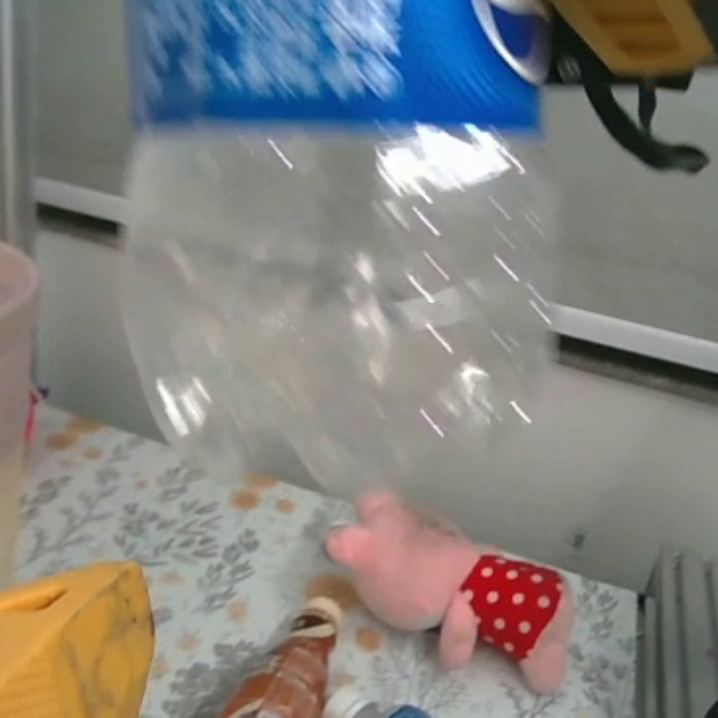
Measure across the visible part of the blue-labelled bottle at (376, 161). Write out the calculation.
Real size ~ 5.0 cm
Edges: (134, 163), (542, 161)
Size in pixels = sqrt((542 - 134)**2 + (163 - 161)**2) = 408 px
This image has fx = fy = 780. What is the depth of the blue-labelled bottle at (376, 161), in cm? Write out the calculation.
Distance from the camera = focal length * real size / size in pixels = 780 * 5.0 / 408 = 9.6 cm
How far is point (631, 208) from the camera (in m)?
0.712
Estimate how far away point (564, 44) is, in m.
0.155
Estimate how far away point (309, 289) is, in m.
0.094
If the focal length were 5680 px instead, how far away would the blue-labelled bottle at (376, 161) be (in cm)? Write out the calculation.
Distance from the camera = focal length * real size / size in pixels = 5680 * 5.0 / 408 = 69.6 cm
